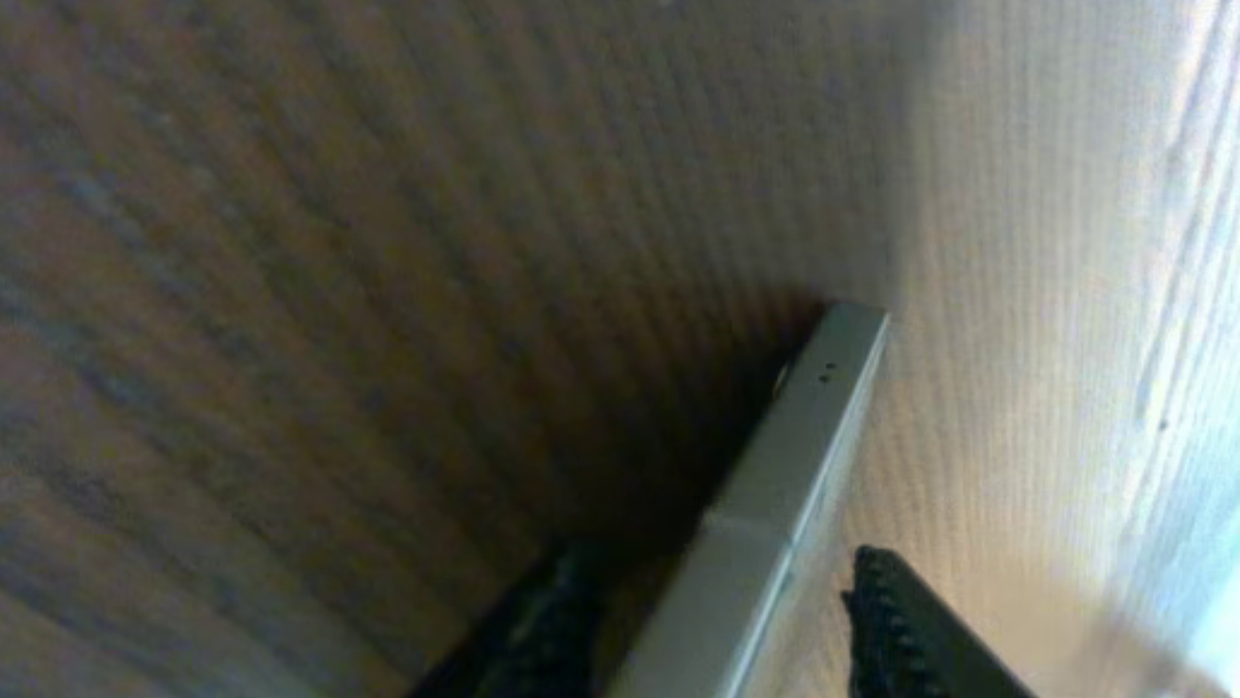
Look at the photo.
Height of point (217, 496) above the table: 0 inches
